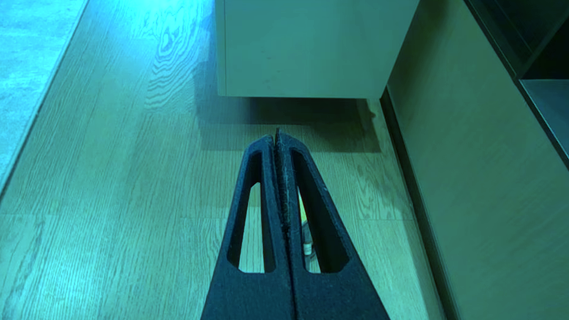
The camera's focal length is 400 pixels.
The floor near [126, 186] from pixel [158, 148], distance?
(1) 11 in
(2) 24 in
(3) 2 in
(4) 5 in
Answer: 4
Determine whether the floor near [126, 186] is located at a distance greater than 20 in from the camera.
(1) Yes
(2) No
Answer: 1
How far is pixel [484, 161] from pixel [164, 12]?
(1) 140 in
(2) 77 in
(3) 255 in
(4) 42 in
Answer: 4
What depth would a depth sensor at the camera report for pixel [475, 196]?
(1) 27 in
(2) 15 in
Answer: 1
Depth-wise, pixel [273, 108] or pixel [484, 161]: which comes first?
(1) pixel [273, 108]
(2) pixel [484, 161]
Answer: 2
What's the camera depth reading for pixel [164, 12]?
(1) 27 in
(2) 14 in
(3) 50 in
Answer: 3
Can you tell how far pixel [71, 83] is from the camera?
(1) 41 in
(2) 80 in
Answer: 1
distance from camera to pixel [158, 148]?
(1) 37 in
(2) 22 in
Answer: 1
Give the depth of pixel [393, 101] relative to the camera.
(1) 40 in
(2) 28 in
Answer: 1
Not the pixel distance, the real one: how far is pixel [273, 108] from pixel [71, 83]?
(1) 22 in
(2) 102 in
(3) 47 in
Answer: 1
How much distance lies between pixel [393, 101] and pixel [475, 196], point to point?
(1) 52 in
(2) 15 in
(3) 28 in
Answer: 2
